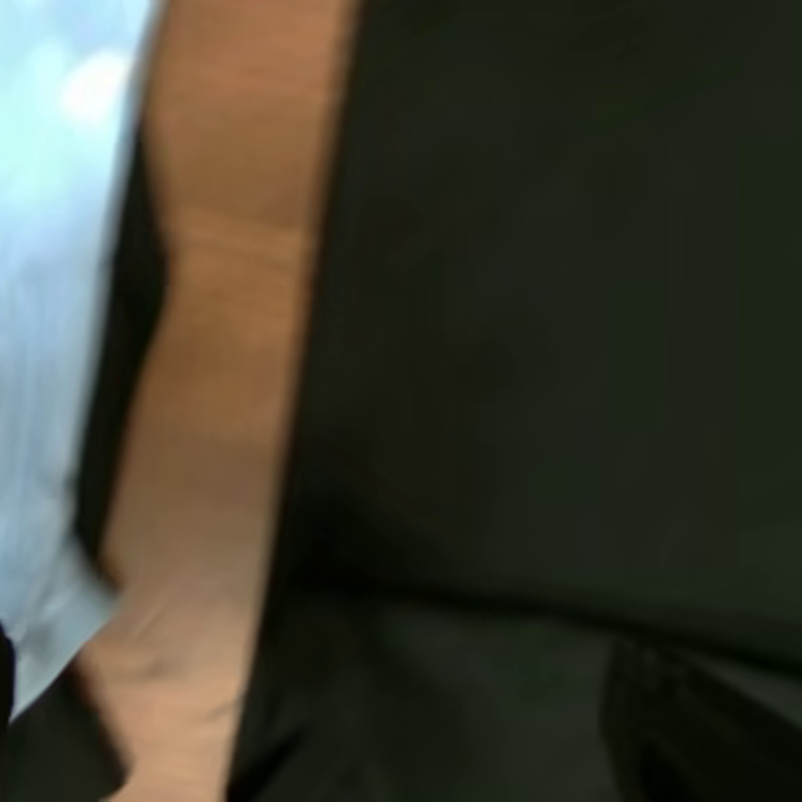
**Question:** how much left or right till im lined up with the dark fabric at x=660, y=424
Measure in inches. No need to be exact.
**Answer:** right: 5 in

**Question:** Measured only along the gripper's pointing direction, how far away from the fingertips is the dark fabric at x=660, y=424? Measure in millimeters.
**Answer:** 142 mm

